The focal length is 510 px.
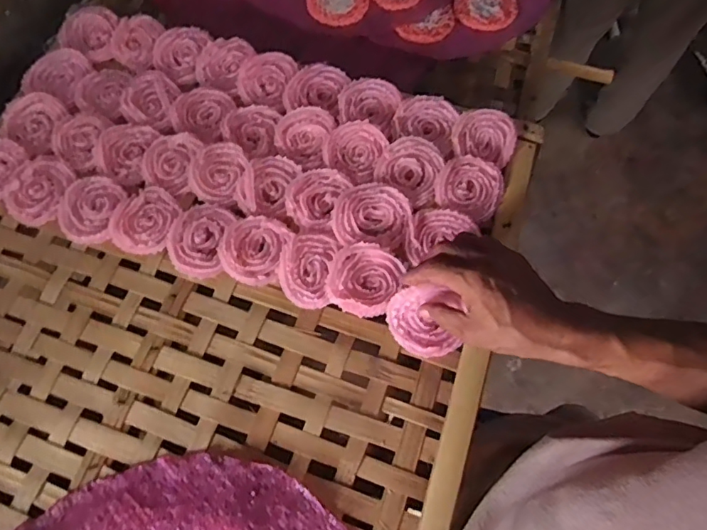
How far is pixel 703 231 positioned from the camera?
1379 mm

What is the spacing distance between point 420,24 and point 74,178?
44.6cm

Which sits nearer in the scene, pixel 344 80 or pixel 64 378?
pixel 64 378

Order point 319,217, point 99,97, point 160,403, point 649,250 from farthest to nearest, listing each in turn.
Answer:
point 649,250 → point 99,97 → point 319,217 → point 160,403

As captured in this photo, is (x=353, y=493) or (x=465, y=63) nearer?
(x=353, y=493)

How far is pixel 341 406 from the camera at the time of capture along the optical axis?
47.8 cm

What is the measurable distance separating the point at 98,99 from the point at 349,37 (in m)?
0.309

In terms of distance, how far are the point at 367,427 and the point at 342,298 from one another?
122mm

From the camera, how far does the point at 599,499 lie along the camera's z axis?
1.019ft

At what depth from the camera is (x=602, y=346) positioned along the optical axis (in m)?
0.391

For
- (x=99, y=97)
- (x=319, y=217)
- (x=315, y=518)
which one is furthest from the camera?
(x=99, y=97)

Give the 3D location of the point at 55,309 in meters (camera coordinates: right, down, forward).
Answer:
(-0.298, 0.044, 0.516)

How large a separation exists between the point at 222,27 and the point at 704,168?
138.1cm

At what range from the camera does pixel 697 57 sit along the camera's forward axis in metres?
1.440

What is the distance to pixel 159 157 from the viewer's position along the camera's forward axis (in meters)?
0.561

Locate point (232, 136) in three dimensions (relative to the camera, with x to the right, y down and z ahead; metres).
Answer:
(-0.134, -0.143, 0.565)

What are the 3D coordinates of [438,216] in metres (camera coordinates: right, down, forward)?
(0.088, -0.051, 0.529)

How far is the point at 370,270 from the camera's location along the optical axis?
1.687ft

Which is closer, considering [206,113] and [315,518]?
[315,518]

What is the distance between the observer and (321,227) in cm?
53.2

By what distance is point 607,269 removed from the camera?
1405mm

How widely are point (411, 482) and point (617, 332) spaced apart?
0.702ft

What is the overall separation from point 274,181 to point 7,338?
30.5cm
